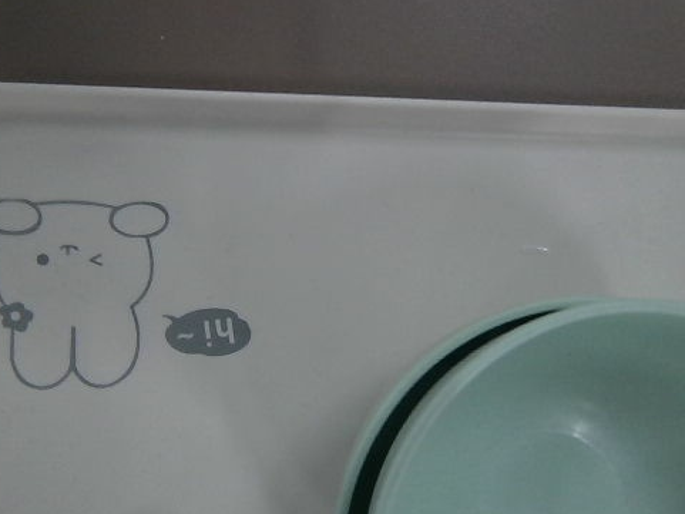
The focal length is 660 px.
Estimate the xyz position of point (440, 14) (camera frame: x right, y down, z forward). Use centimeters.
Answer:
(3.5, -8.5, 23.2)

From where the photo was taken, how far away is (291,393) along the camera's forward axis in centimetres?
22.8

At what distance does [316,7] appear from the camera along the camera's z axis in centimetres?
22.7

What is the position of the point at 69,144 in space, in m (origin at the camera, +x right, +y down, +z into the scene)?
(-0.091, -0.038, 0.217)

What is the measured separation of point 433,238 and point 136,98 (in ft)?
0.366

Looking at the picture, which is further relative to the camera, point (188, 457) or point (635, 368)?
point (188, 457)

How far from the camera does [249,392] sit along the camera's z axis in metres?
0.226

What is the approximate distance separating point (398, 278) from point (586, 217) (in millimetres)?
71

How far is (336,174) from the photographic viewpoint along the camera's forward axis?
8.96 inches

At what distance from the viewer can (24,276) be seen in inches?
8.55

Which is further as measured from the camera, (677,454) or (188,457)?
(188,457)

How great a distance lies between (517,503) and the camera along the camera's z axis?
8.19 inches

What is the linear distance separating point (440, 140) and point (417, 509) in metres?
0.120

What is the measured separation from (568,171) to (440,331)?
7.2 cm

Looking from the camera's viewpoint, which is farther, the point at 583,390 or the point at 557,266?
the point at 557,266

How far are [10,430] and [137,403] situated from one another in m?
0.042

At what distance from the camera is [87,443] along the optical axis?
221 mm

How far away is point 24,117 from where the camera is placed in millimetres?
215

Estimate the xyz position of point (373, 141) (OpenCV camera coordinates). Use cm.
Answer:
(1.1, -4.0, 22.9)

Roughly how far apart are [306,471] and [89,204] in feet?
0.384

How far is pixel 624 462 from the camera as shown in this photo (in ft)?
0.686
